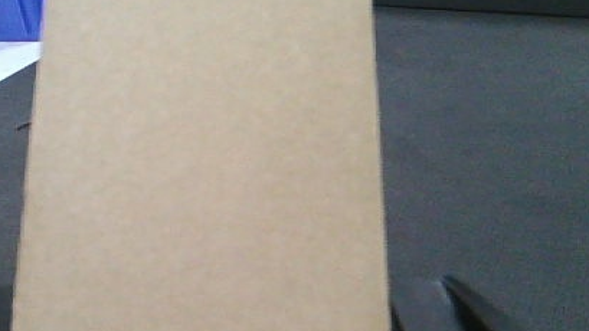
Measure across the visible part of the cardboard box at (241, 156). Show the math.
Physical size ≈ 4.4 cm
Opposite edges: (28, 156), (380, 156)
Size in pixels = 380 − 28 = 352 px
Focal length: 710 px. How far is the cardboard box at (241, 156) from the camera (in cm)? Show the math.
Distance from the camera = focal length × physical size / size in pixels = 710 × 4.4 / 352 = 8.9 cm
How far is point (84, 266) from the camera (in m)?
0.085
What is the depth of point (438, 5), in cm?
104.8
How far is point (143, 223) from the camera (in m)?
0.086
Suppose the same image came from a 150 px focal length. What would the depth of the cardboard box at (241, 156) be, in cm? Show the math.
Distance from the camera = focal length × physical size / size in pixels = 150 × 4.4 / 352 = 1.9 cm
